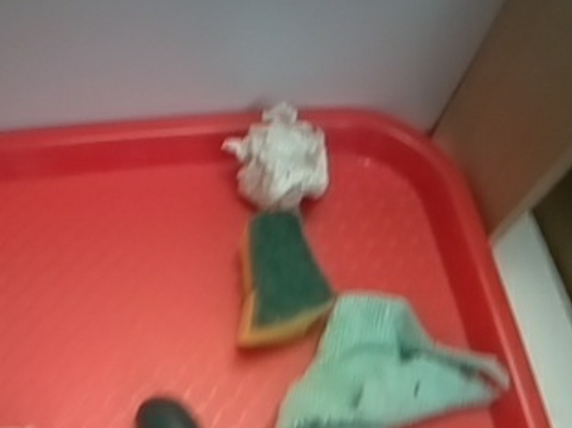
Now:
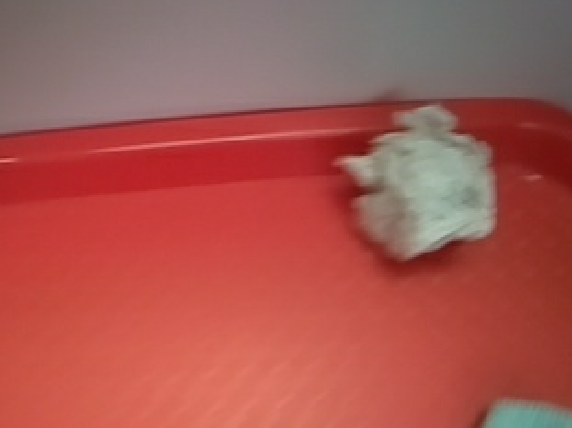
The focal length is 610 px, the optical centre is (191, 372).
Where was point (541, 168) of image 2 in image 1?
[370, 153]
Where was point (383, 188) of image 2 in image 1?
[251, 158]
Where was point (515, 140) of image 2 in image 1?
[348, 133]
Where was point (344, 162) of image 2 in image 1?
[226, 145]
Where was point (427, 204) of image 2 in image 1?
[278, 163]
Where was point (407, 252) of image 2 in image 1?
[269, 201]
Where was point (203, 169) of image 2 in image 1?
[127, 156]
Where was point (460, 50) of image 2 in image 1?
[299, 68]
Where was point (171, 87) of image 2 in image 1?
[103, 95]
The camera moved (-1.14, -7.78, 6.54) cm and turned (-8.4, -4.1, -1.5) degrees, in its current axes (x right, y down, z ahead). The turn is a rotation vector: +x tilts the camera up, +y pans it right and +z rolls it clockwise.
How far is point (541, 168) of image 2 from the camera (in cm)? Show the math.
Same point in image 1: (370, 153)
Lens distortion: too large to triangulate
Depth: about 21.3 cm
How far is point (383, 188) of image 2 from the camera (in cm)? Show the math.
Same point in image 1: (251, 158)
Lens distortion: small
With the camera's turn undone = (251, 158) rotated by (8.4, 4.1, 1.5) degrees = (308, 51)
Parallax in y = 51 - 188 = -137 px
Pixels from centre = 51 - 372 = -321 px
Depth = (focal length * move down - pixels from centre * move ahead) / parallax = (610 * (-7.78) - (-321) * 6.54) / (-137) = (-4745.8 - (-2099.34)) / (-137) = -2646.46 / (-137) = 19.3 cm
